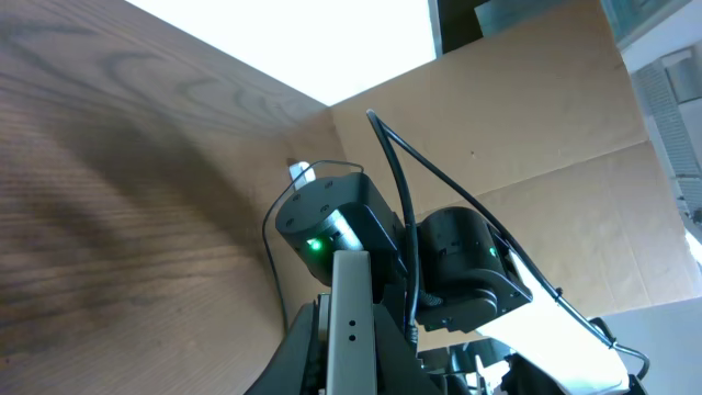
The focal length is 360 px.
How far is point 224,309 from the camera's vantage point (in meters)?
0.418

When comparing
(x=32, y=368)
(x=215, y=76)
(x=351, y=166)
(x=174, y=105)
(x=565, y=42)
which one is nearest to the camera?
(x=32, y=368)

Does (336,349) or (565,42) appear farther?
(565,42)

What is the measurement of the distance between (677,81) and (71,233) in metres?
3.551

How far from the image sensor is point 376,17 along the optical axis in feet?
2.277

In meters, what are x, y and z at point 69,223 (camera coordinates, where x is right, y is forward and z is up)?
(-0.231, 0.287, -0.021)

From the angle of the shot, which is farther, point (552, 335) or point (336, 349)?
point (552, 335)

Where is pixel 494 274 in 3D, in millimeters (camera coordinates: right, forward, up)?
(95, 240, -52)

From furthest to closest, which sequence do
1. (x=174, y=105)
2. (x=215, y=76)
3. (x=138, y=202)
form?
1. (x=215, y=76)
2. (x=174, y=105)
3. (x=138, y=202)

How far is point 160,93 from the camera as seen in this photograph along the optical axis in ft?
1.440

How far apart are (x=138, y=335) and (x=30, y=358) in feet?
0.264

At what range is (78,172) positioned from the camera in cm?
30.8

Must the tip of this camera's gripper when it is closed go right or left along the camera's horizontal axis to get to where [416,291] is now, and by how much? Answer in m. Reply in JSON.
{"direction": "right", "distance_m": 0.043}

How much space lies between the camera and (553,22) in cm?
89.2

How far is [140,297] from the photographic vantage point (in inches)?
12.77

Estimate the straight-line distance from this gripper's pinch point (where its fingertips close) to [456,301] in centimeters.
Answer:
16.7

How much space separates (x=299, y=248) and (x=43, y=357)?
0.192 metres

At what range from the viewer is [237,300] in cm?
44.6

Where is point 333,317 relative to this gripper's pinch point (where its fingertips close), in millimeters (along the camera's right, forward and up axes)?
(-3, -17, 7)

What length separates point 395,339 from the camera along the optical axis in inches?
2.86

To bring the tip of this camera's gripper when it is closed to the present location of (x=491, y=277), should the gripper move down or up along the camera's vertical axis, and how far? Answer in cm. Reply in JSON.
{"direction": "down", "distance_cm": 2.0}

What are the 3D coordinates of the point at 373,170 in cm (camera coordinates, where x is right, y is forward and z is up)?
(6.0, 109.3, 8.2)

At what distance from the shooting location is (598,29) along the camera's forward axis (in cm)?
86.2

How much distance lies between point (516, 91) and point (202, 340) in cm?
92.4

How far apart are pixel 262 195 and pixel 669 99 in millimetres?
3309

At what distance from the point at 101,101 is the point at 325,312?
383mm

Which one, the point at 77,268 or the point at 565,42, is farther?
the point at 565,42
